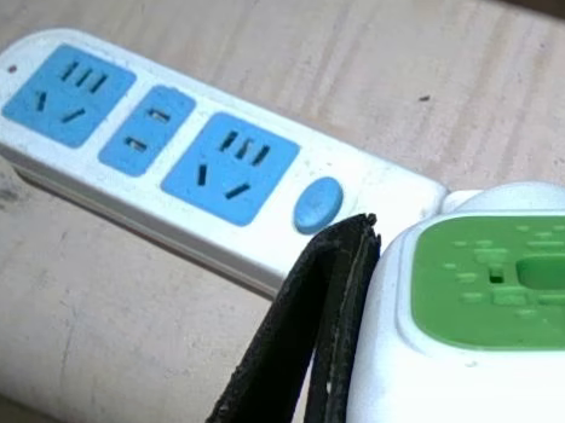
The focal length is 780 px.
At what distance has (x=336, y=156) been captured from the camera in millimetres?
254

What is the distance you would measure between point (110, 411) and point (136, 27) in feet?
0.541

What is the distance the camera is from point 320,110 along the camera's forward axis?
30.7cm

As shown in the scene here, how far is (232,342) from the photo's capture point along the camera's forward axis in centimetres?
26.6

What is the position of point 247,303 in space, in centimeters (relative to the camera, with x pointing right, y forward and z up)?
(-1.0, 27.0, -3.1)

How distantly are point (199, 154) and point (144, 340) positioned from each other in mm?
65

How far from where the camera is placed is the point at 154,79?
0.292 m

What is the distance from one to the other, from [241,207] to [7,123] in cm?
9.3

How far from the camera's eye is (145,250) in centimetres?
29.2

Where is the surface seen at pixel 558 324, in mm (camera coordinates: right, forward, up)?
(29, 77, -12)

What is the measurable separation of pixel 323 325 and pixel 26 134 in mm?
220

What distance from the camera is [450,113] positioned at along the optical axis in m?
0.290

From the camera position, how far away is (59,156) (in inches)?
11.29

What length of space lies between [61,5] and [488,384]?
0.340 meters

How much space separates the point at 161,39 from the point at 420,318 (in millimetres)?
286

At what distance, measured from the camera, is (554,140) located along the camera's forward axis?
0.273 m

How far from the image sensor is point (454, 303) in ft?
0.272

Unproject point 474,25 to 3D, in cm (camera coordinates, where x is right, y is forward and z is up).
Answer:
(7.6, 30.9, 7.4)
